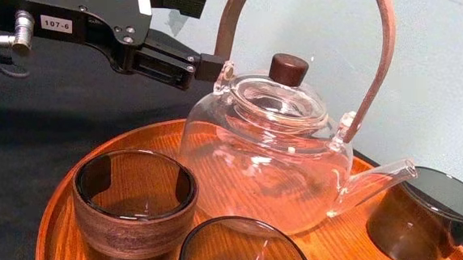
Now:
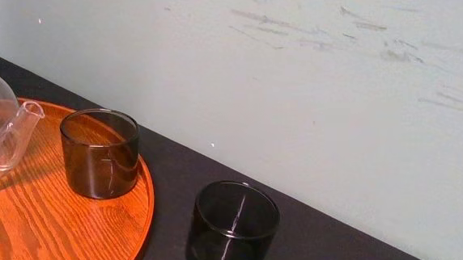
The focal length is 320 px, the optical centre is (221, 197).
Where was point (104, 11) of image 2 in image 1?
[402, 61]
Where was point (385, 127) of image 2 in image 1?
out of view
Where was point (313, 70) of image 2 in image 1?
out of view
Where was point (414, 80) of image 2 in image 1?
out of view
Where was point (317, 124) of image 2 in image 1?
out of view
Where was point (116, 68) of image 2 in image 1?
[390, 117]
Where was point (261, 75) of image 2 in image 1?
out of view
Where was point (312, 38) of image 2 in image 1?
out of view
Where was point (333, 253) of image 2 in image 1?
out of view
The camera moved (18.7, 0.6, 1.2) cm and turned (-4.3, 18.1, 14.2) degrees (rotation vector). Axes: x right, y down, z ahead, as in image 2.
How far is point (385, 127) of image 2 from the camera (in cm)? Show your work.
In image 1: out of view, so can't triangulate
Depth by eye ~ 29.5 cm
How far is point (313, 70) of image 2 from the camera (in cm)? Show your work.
In image 1: out of view, so can't triangulate
Depth by eye ~ 30.2 cm
